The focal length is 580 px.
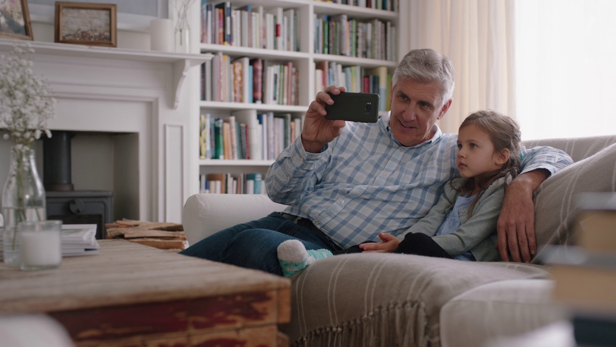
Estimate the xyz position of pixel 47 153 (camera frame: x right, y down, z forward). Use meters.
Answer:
(-1.30, -0.10, 2.91)

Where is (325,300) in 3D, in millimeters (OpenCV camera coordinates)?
(37, 267, 1227)

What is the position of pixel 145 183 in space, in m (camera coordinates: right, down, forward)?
(-0.84, 0.05, 3.03)

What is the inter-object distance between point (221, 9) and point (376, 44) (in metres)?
1.02

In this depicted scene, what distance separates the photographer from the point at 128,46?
117 inches

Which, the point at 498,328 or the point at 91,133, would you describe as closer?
the point at 498,328

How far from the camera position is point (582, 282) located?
0.44m

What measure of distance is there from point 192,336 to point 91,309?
139 mm

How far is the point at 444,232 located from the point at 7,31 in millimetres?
2208

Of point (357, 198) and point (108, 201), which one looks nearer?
point (357, 198)

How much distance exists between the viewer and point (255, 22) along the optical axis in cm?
333

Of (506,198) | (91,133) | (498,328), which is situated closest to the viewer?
(498,328)

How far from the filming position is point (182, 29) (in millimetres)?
3002

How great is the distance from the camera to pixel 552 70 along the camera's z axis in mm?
2689

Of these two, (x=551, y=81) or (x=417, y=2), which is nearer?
(x=551, y=81)

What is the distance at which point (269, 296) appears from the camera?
0.84 m

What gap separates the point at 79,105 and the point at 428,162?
6.14ft

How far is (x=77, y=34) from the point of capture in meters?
2.79

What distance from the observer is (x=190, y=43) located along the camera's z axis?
10.0 ft

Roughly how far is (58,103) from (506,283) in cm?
237

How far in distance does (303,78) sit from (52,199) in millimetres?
1546

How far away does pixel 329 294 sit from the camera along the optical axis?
1.22 meters

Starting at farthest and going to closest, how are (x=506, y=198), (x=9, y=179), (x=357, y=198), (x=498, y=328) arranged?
(x=357, y=198)
(x=506, y=198)
(x=9, y=179)
(x=498, y=328)
